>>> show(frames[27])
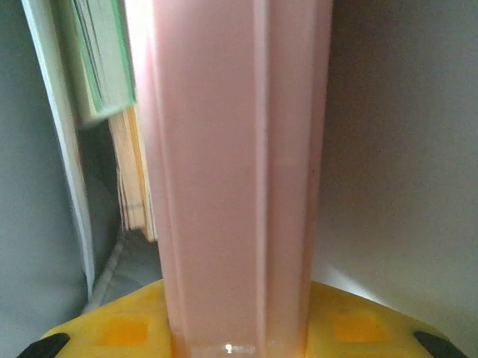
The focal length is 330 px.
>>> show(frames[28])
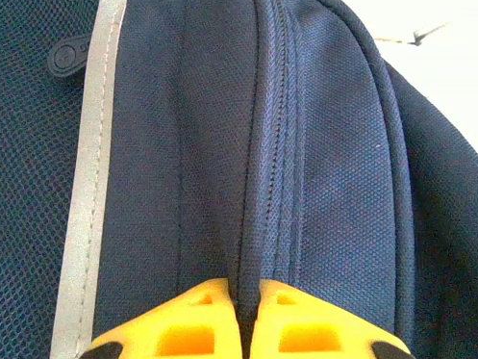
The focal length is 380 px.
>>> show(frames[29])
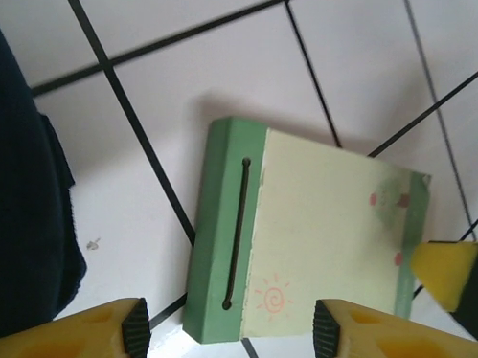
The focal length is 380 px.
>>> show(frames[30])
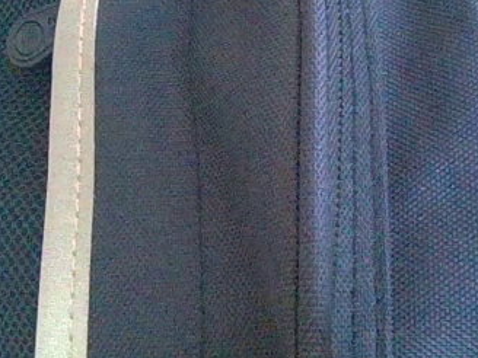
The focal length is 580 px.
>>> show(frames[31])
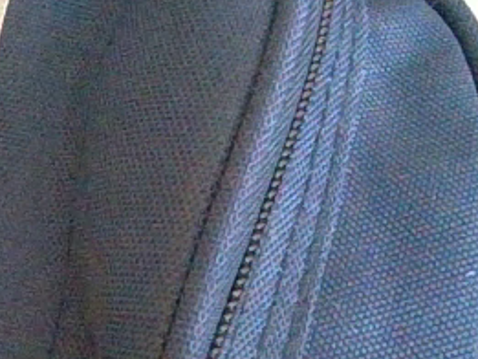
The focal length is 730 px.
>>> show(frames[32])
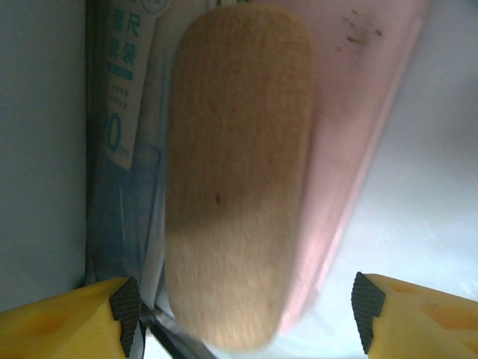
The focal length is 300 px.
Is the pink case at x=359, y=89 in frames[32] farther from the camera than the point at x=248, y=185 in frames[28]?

Yes.

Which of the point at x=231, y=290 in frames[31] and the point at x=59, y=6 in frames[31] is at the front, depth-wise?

The point at x=231, y=290 in frames[31].

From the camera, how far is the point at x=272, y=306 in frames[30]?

3.7 in.

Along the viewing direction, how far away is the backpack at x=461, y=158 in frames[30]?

4.5 in.

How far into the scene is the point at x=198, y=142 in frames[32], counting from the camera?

5.2 in.

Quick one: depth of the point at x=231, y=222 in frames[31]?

3.7 in.

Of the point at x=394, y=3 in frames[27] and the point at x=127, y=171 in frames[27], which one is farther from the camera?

The point at x=127, y=171 in frames[27].

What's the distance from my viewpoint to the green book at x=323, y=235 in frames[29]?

7.3 in.

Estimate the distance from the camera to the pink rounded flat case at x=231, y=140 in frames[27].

2.0 in.

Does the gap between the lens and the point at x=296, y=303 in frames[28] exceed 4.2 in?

No.

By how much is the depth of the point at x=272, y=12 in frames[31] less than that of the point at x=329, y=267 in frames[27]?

2.1 in.

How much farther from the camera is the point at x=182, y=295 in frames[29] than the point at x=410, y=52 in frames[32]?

1.7 in.

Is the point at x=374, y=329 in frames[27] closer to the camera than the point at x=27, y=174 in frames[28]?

Yes.

